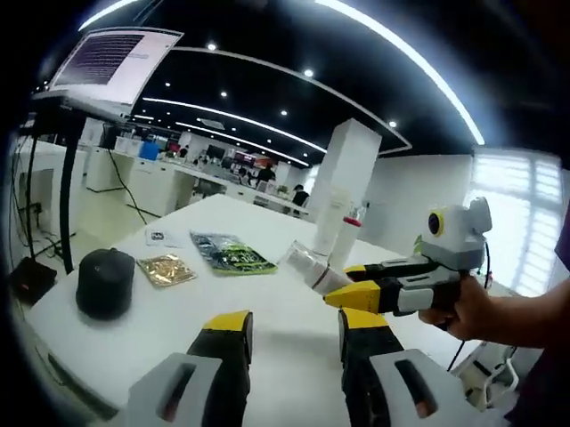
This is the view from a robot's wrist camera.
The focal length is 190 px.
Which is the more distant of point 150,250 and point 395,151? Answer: point 395,151
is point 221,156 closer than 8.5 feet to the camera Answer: no
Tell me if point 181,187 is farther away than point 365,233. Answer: no
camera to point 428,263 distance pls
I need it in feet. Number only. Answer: 0.5
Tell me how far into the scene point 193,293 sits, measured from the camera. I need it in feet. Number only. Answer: 0.6
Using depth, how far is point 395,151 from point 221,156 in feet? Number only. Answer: 14.6
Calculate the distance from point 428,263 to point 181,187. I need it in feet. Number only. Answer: 9.8
